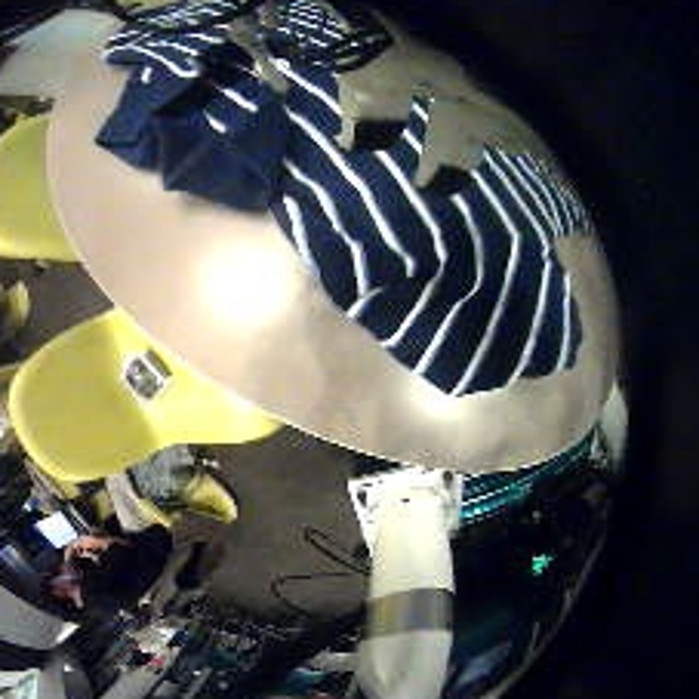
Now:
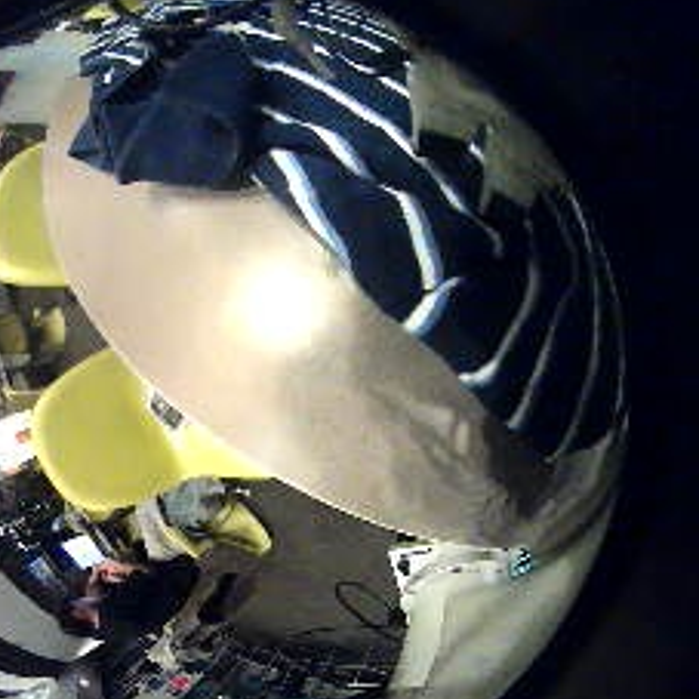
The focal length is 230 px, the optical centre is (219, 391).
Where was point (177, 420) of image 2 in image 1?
[153, 389]
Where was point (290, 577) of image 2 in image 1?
[257, 543]
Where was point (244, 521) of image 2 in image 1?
[212, 491]
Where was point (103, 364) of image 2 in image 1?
[78, 337]
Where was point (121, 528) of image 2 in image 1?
[90, 506]
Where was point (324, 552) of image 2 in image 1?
[287, 518]
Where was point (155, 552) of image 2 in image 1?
[129, 524]
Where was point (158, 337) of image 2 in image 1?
[174, 311]
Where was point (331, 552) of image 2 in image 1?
[293, 518]
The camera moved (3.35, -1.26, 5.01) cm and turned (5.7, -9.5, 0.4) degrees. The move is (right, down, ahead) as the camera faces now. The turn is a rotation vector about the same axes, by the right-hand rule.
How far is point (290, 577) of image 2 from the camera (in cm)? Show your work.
Match in image 1: (257, 543)
Lens distortion: too large to triangulate
Depth by eye ≈ 139.1 cm
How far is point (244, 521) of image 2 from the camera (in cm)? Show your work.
Match in image 1: (212, 491)
Lens distortion: too large to triangulate
Depth by eye ≈ 127.0 cm
